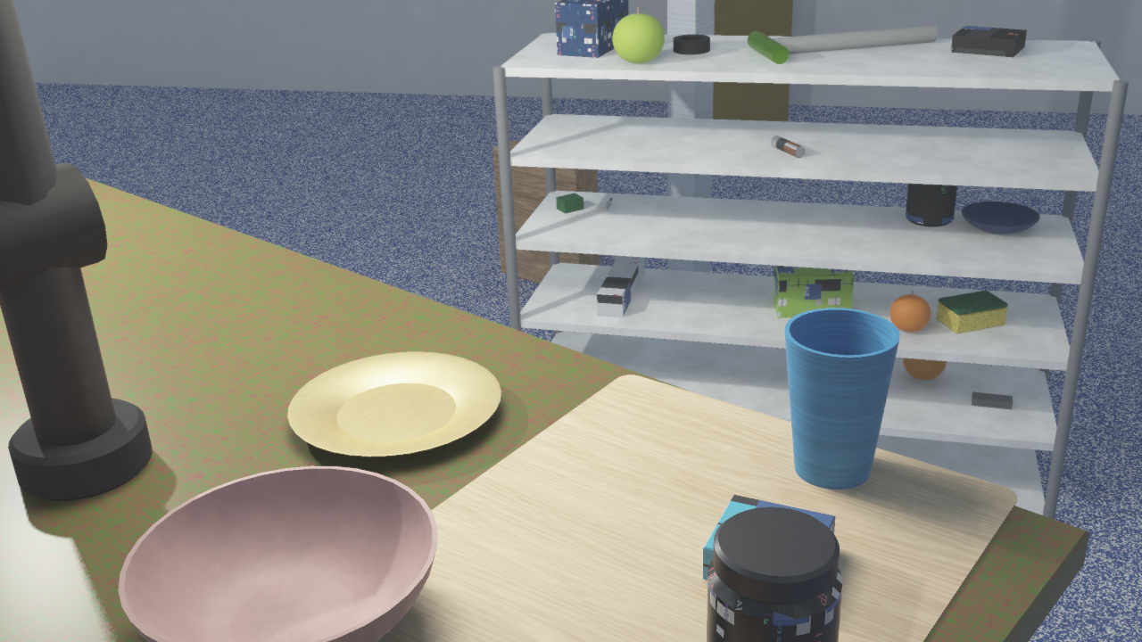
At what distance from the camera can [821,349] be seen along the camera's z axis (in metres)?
0.800

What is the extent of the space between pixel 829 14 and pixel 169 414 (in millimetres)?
3448

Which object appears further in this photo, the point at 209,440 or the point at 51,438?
the point at 209,440

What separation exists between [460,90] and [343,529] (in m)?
3.820

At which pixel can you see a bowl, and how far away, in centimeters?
[283, 560], 72.3 centimeters

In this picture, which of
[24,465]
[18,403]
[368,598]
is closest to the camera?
[368,598]

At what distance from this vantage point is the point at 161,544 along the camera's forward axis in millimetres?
686

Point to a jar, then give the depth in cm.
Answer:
(773, 579), 49.8 cm

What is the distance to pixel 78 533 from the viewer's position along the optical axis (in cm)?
77.3

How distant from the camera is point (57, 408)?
79.6 centimetres

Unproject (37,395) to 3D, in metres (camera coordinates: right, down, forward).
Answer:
(-0.363, 0.051, 0.792)

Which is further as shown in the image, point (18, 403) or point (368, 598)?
point (18, 403)

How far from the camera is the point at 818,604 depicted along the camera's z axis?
507 mm

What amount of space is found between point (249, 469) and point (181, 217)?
22.94 inches

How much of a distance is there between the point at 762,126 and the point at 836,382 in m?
1.213

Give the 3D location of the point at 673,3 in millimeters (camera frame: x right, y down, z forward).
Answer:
(190, -593, 2169)

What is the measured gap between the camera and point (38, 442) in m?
0.813

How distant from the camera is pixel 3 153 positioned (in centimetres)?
72.2

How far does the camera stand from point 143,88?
4.704 m
